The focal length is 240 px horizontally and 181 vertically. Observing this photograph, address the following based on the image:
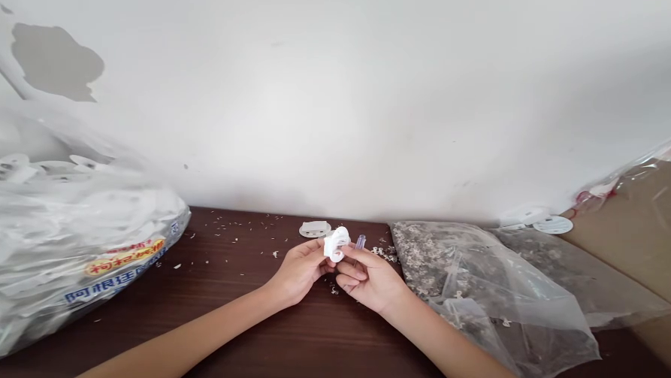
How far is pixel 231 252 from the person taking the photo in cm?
45.4

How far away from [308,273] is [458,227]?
0.352 meters

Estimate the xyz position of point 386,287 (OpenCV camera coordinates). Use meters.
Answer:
(0.072, 0.183, 0.313)

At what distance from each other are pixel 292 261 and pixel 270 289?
0.202ft

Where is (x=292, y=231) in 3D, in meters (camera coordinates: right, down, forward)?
(-0.097, 0.125, 0.525)

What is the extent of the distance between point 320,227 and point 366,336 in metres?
0.282

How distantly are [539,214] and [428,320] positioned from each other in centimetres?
46.4

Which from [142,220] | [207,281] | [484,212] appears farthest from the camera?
[484,212]

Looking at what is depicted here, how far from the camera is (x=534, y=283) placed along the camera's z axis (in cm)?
32.9

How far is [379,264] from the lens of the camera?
1.099 feet

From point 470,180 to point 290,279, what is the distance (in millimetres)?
435

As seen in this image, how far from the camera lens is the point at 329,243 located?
1.072 ft

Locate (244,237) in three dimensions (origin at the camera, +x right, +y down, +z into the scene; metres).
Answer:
(-0.190, 0.135, 0.495)

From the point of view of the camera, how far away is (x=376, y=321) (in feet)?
1.120

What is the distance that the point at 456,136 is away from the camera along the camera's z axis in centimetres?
43.8

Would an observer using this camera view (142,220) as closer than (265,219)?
Yes

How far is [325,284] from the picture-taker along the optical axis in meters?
0.388

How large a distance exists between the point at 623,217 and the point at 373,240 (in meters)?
0.507

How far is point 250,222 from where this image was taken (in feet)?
1.793

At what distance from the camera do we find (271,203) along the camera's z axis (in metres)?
0.567

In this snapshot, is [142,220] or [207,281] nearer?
[142,220]

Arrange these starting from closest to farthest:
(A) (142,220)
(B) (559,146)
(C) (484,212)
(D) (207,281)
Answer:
(A) (142,220) → (D) (207,281) → (B) (559,146) → (C) (484,212)
